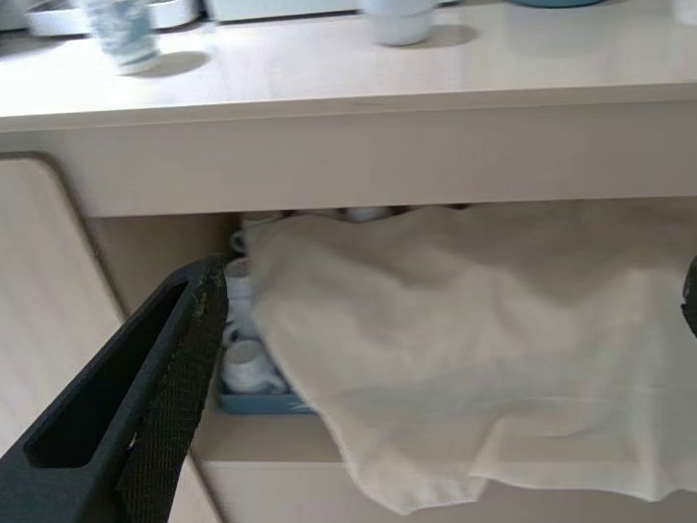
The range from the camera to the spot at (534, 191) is 54.4 cm.
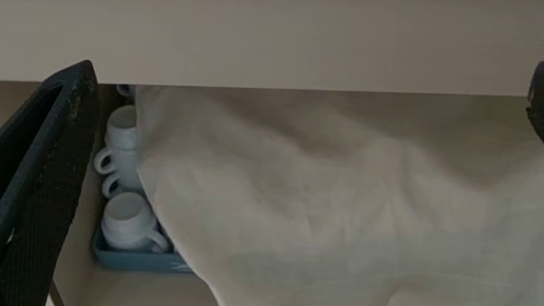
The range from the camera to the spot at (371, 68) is 45.2 cm.
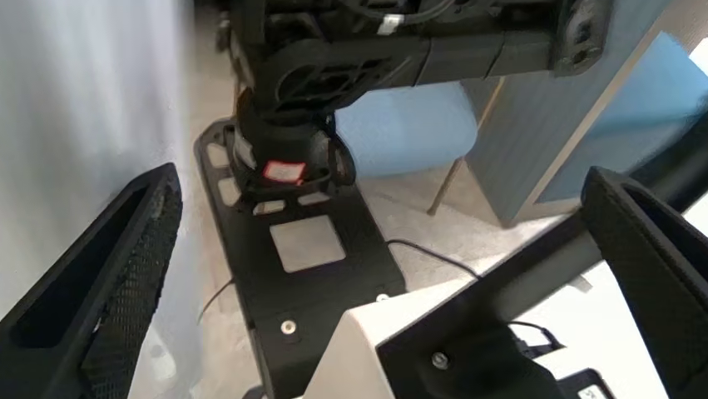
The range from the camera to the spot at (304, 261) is 49.7 cm.
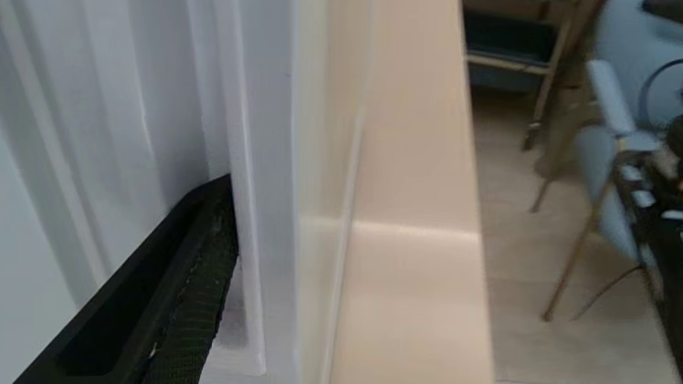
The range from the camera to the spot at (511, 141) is 226.1 cm.
